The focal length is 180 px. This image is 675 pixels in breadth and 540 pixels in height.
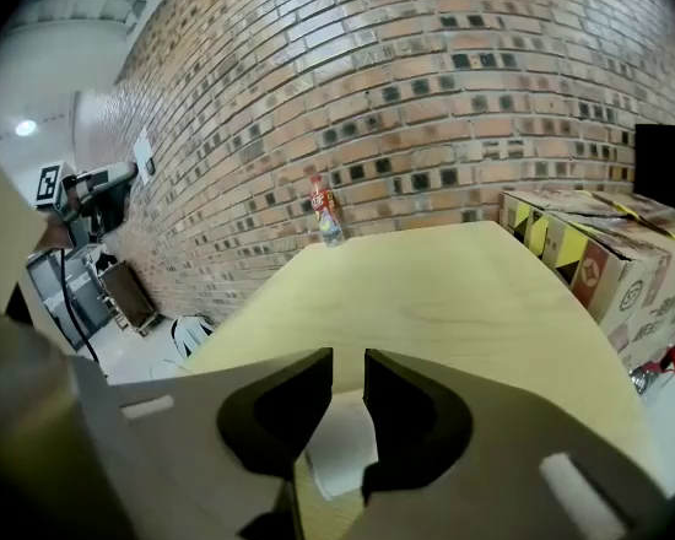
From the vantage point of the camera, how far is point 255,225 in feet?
2.196

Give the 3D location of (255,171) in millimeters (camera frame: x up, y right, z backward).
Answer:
(327, -277, -549)

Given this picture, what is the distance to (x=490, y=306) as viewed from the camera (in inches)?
7.23

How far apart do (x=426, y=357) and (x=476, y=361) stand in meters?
0.050

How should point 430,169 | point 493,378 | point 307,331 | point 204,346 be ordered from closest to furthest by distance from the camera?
point 493,378 → point 307,331 → point 204,346 → point 430,169

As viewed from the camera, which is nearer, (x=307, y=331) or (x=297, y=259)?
(x=307, y=331)

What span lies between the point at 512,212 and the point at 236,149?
824 millimetres

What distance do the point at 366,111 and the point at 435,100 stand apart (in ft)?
0.554

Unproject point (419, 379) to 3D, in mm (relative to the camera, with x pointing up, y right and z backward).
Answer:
(-46, 33, -66)

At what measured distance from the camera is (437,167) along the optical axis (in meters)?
0.382

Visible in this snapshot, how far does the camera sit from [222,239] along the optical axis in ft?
2.561

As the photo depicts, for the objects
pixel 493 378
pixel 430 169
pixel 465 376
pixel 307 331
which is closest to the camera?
pixel 465 376

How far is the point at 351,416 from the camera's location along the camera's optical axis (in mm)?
138

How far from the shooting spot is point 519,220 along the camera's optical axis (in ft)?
0.885

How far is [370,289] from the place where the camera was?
0.988 feet

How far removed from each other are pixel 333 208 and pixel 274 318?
32.9 centimetres

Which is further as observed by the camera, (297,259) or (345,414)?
(297,259)

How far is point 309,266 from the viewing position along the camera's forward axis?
455 millimetres

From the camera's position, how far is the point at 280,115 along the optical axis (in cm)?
43.1

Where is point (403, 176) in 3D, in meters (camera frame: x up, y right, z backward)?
(0.242, 0.166, -0.423)

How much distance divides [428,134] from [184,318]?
170.5 cm

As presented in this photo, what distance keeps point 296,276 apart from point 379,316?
0.804ft

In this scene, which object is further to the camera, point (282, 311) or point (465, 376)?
point (282, 311)
